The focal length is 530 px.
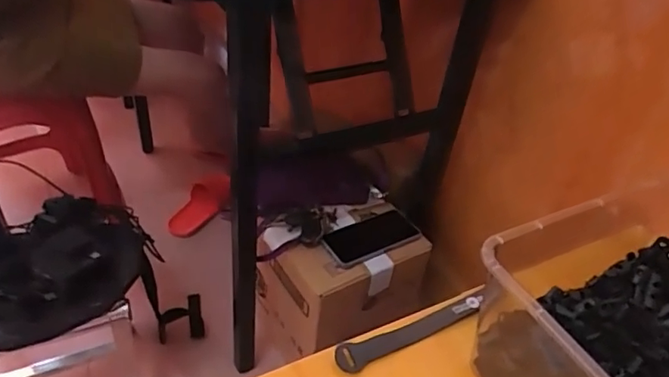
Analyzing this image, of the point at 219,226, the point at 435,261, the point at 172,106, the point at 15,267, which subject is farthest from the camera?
the point at 172,106

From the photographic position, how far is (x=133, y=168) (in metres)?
1.58

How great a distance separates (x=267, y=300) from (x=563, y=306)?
2.155ft

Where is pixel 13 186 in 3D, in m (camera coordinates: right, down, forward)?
(-0.911, -0.005, 1.514)

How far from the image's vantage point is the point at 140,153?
1.56 m

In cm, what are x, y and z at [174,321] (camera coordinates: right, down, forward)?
(-31.0, 25.8, 103.5)

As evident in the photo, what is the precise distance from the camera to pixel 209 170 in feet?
5.19

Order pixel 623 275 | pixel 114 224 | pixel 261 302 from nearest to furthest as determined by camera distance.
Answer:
pixel 623 275 → pixel 114 224 → pixel 261 302

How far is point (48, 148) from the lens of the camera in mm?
1360

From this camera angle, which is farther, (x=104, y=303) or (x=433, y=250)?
(x=433, y=250)

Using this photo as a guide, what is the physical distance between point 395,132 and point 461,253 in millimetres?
255

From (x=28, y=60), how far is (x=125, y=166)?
0.69m

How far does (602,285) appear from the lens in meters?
0.54

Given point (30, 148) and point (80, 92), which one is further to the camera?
point (30, 148)

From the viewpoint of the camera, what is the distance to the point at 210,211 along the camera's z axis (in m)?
1.31

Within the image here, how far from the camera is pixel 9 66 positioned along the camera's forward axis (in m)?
0.90

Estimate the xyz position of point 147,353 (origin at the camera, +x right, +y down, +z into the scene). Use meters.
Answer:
(-0.352, 0.309, 1.004)

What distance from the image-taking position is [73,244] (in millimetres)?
734

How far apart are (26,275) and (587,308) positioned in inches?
27.17

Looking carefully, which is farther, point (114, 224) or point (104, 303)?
point (114, 224)

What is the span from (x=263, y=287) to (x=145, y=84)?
453mm

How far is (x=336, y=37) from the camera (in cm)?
90.8

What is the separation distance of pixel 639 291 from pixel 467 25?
1.431ft
